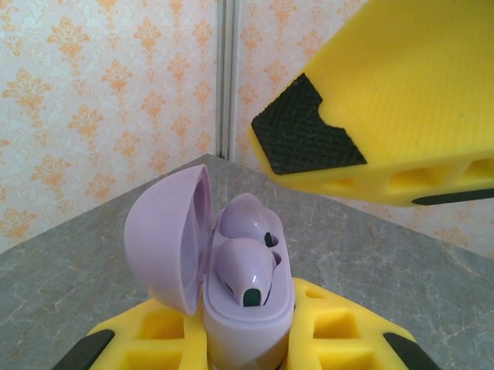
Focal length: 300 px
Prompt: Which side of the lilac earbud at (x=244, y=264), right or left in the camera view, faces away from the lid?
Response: right

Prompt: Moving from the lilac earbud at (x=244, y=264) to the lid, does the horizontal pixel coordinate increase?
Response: no

